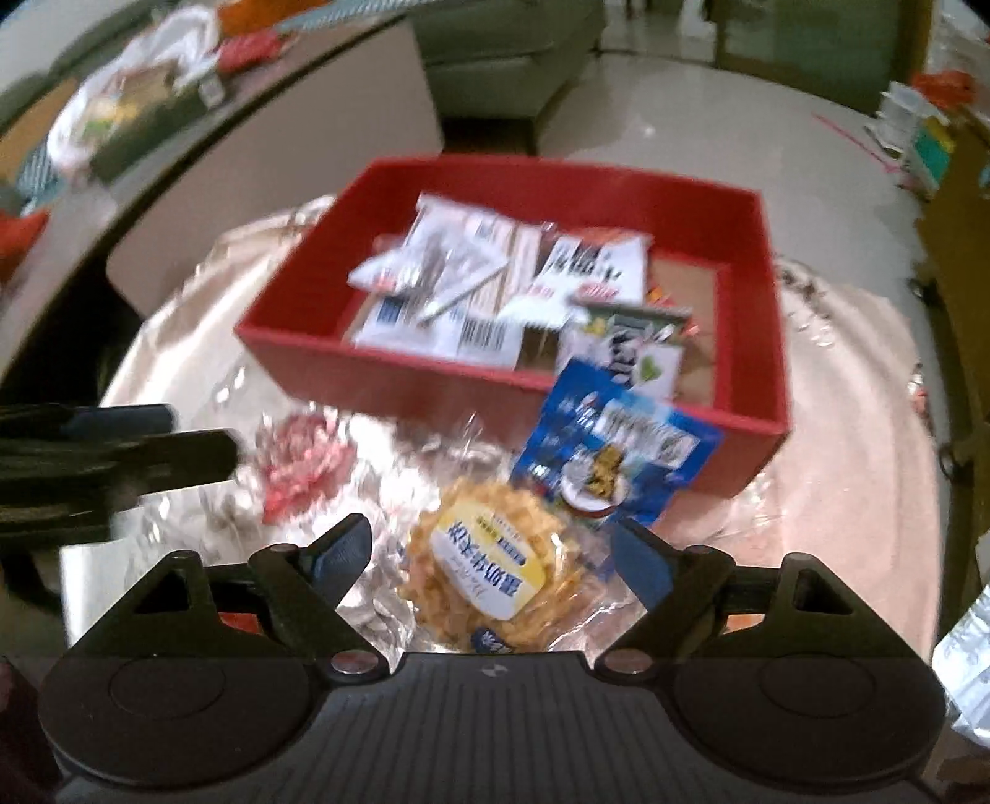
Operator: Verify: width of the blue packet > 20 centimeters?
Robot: Nope.
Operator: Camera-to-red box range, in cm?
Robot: It's roughly 21.8 centimeters from the lens.
